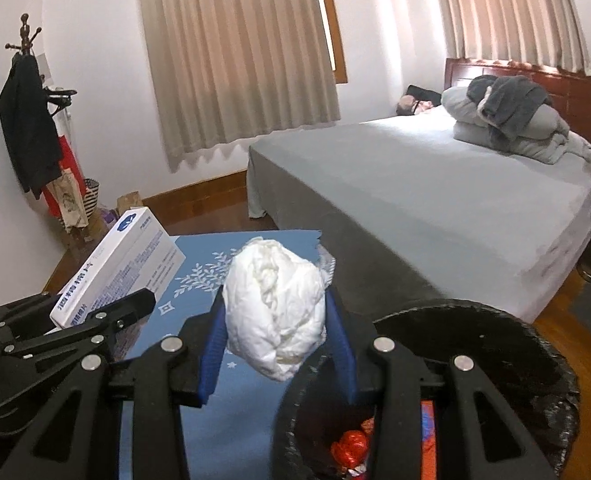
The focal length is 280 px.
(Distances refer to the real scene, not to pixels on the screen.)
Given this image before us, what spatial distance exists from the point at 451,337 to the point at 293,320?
306 mm

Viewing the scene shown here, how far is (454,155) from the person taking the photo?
1.039 m

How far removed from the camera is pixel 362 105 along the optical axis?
2.419m

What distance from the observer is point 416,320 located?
1.056 ft

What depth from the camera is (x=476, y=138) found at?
1.195m

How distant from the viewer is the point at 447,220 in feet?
1.937

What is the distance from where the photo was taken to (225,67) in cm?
177.6

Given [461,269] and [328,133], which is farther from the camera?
[328,133]

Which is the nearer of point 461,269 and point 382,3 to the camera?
point 461,269

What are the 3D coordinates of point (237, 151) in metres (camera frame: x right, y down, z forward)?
(-0.477, -0.735, 2.181)

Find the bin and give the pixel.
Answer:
[546,363]

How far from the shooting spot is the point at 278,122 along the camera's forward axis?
212.5 centimetres

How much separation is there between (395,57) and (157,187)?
8.875ft

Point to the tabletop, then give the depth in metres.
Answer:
(197, 417), 0.248 metres

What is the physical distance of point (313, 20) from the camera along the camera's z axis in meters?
1.790

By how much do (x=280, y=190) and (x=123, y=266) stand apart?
120.9 centimetres

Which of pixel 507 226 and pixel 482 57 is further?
pixel 482 57

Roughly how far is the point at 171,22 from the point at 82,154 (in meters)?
1.268

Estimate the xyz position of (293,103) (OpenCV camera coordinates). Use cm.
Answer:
(-0.5, -112.9, 208.4)
